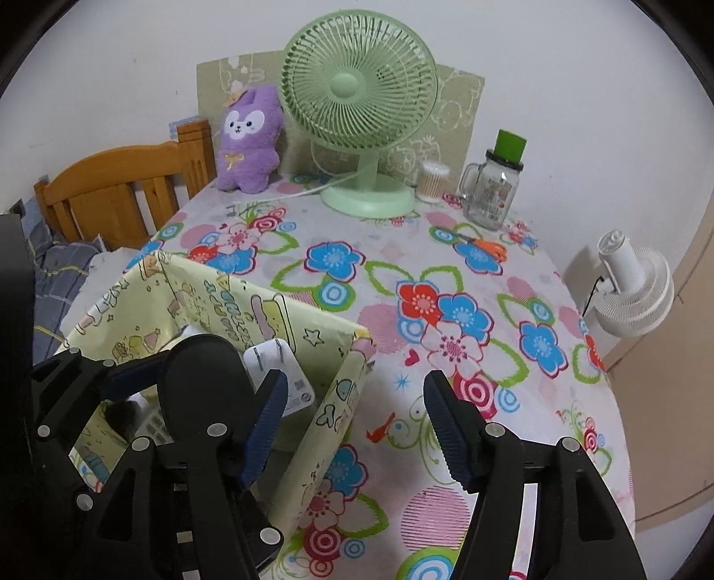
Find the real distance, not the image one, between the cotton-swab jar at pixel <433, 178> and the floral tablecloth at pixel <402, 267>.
23.4 centimeters
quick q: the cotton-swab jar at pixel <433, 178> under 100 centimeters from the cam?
yep
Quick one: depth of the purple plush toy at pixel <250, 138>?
40.3 centimeters
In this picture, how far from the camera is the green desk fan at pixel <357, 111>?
27.7 centimeters
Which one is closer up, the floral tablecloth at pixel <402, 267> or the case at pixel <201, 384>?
the case
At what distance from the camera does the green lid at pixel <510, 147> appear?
34.5 centimeters
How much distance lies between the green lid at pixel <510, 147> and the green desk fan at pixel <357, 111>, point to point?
26.4 centimeters
